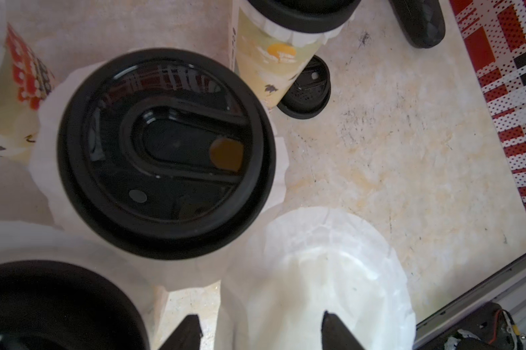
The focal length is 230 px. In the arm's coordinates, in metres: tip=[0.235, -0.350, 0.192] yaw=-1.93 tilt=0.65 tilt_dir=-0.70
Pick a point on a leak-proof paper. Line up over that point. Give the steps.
Leak-proof paper: at (324, 265)
Where the gripper would land: (222, 266)
Offset right in the picture: about 0.036 m
Offset up in the picture: about 0.022 m
Picture right, in the arm's axes = (cos(yaw), sin(yaw)) = (cos(-1.93), sin(-1.93)) = (-0.352, -0.936)
Picture up, in the arm's axes = (-sin(yaw), cos(yaw)) = (0.936, -0.352)
Move = offset right * picture right + offset up * picture up = 0.036 * (-0.352, -0.936) + 0.022 * (0.936, -0.352) = (0.008, -0.041) m
Goal = tip + move = (0.235, -0.350) + (0.008, -0.041) = (0.243, -0.391) m
Length of the move = sqrt(0.008^2 + (-0.041)^2) = 0.042 m
Lined up to begin with (within 0.02 m)? 0.042 >= 0.02, so no
